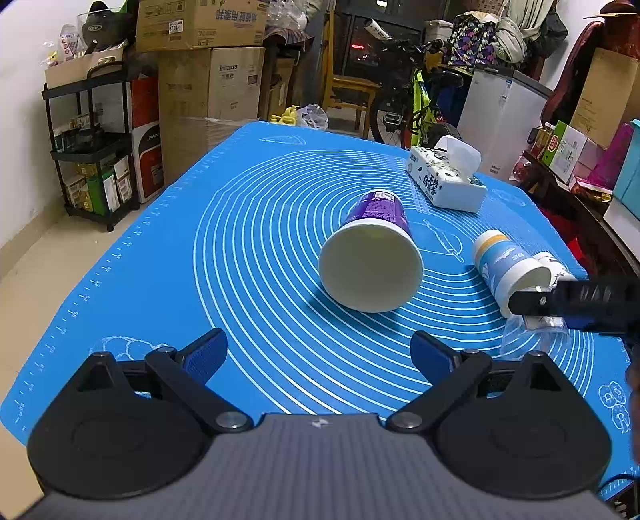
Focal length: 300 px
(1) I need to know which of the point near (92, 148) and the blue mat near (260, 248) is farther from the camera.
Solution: the point near (92, 148)
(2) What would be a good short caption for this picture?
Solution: Gripper facing cups on a blue mat
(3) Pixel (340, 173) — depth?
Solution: 18.0 in
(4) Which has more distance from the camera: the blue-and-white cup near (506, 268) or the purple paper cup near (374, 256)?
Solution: the blue-and-white cup
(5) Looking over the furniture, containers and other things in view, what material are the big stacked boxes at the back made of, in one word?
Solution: Cardboard
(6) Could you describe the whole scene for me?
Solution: A dark gripper reaches over a table covered by a blue mat with white circular lines, where cups and a box of tissues sit. Another dark gripping tool comes in from the right near the cups. Behind the table is a cluttered room with cardboard boxes, a wheeled shelf rack, a bicycle and a wooden chair.
